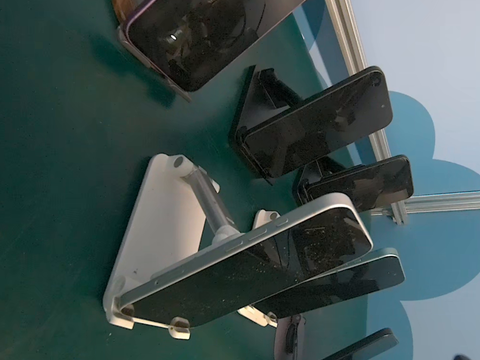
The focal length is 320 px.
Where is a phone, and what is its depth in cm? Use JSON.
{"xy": [314, 239], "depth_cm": 17.2}
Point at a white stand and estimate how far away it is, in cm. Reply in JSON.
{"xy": [162, 239], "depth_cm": 22.5}
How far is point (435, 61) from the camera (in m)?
0.55
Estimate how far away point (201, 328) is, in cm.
26.3
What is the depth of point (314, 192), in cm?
45.0
